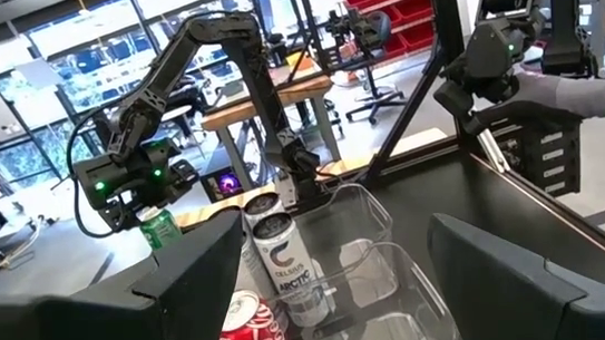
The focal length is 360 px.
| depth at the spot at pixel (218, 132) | 223 cm |
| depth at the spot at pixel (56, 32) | 403 cm |
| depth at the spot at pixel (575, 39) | 69 cm |
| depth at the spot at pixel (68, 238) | 360 cm |
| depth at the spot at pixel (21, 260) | 348 cm |
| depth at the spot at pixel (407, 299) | 48 cm |
